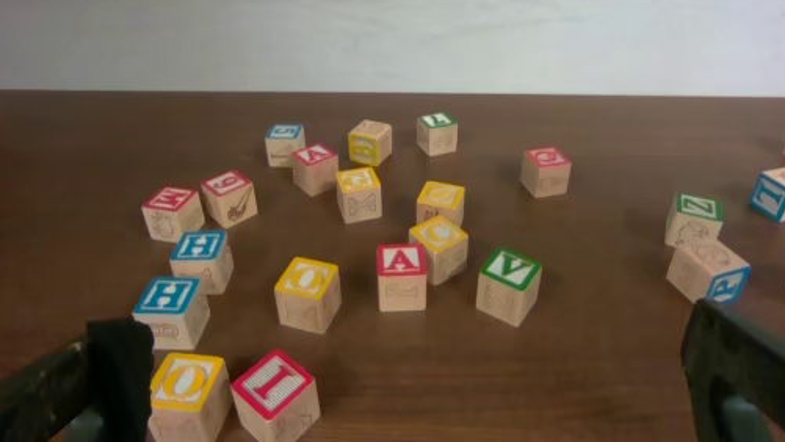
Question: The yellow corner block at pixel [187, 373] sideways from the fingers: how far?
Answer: 0.105m to the left

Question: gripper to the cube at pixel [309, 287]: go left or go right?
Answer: left

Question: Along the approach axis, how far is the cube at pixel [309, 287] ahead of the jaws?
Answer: 0.165m

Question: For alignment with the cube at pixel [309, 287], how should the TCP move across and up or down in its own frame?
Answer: 0.054m to the left, 0.126m down

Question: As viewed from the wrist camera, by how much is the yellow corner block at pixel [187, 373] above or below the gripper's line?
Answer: 0.131m down

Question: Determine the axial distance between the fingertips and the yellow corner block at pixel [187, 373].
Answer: 0.106m

